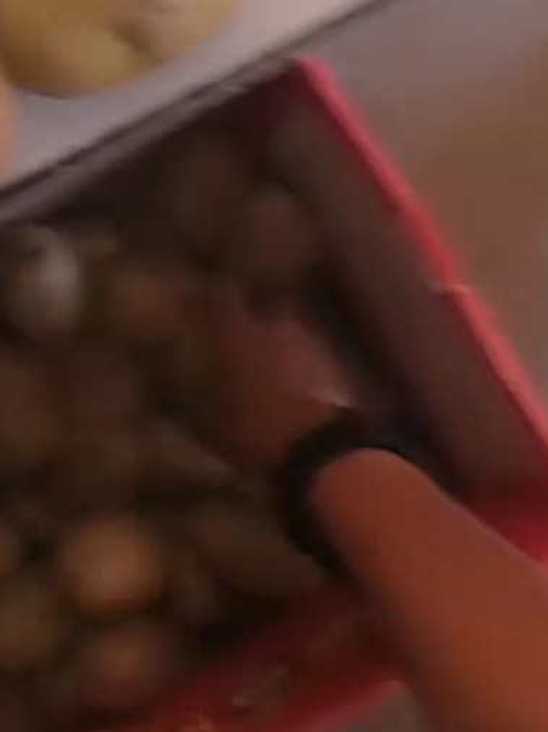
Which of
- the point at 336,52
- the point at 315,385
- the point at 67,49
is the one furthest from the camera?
the point at 336,52

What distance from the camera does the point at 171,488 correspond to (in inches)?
22.63

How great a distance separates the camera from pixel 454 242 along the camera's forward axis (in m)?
0.784

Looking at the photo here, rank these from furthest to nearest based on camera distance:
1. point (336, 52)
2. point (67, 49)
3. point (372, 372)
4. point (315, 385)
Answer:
point (336, 52)
point (372, 372)
point (315, 385)
point (67, 49)

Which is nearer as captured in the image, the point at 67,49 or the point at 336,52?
the point at 67,49

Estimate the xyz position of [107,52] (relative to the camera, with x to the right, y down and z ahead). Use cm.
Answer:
(-4.4, -8.3, 28.6)

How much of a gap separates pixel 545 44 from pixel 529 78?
0.025 m

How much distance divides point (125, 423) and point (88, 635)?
0.348 feet

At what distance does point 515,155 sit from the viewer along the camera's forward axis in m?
0.783

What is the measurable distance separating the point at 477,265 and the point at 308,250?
233 millimetres

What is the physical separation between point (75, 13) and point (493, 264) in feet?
1.793

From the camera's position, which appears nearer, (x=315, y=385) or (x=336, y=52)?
(x=315, y=385)

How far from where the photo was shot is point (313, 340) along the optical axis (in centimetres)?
54.3

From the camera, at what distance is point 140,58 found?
11.38 inches

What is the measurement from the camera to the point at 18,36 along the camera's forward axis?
11.09 inches

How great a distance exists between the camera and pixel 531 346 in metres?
0.792

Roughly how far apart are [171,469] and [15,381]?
0.093 metres

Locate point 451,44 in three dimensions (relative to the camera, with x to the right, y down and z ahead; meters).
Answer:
(0.120, -0.220, 0.762)

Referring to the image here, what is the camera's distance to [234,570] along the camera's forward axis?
0.584 m

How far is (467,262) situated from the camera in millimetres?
784

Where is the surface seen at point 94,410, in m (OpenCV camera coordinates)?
(-0.092, 0.023, 0.566)

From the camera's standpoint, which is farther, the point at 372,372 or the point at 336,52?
the point at 336,52

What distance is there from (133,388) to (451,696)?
0.282 m
